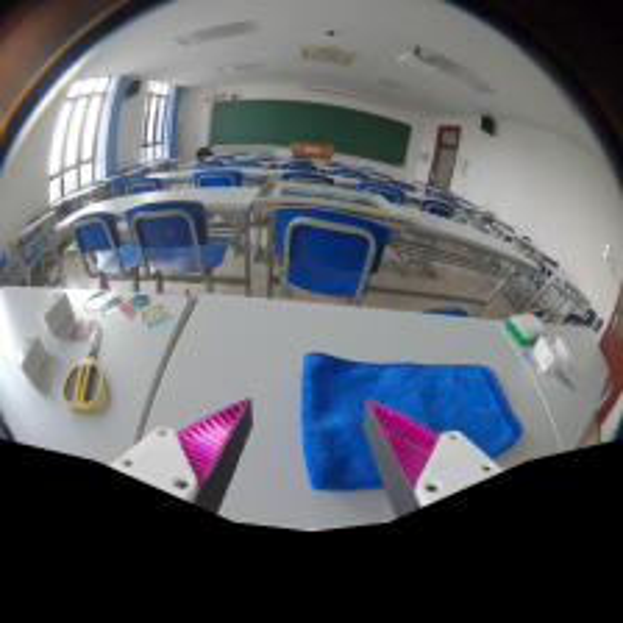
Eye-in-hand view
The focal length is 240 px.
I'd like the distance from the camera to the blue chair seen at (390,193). 164.6 cm
